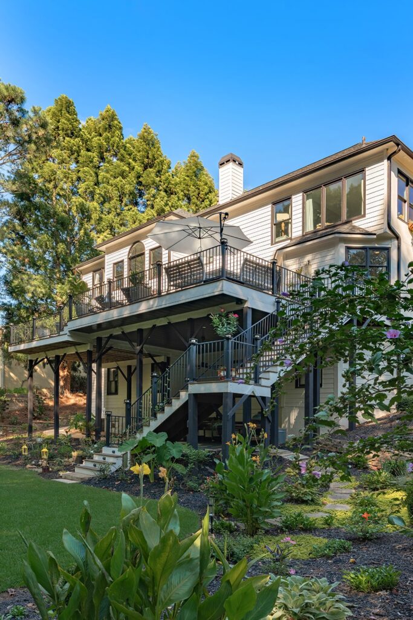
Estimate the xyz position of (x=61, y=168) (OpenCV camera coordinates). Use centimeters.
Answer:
(-920, -896, 3119)

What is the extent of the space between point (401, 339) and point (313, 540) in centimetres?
419

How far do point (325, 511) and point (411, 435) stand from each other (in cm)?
507

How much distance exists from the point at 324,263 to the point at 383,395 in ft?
44.2

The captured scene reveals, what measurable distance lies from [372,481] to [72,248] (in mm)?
24083

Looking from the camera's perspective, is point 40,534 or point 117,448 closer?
point 40,534

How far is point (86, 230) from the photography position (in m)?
29.9

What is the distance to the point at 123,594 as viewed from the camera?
2018mm

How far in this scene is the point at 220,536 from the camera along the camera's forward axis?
20.3 feet

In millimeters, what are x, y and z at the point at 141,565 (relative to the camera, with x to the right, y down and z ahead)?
(-284, 1122, 2160)

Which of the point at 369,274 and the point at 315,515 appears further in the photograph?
the point at 315,515

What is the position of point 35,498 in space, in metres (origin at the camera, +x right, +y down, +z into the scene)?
(-3.15, 3.48, 9.09)

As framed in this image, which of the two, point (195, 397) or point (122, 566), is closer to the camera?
point (122, 566)

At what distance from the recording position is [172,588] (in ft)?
6.95

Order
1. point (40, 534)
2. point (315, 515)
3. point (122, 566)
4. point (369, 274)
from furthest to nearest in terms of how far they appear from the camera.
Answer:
point (315, 515) > point (40, 534) > point (369, 274) > point (122, 566)

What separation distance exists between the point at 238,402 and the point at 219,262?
7.28m

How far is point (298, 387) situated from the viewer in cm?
1598

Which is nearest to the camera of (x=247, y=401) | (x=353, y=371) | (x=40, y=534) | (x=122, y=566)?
(x=122, y=566)

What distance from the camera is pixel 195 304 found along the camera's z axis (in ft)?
45.0

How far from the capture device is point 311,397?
538 inches

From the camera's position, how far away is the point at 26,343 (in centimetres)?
2044

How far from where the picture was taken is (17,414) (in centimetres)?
2547

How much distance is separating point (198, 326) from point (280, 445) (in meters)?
4.53
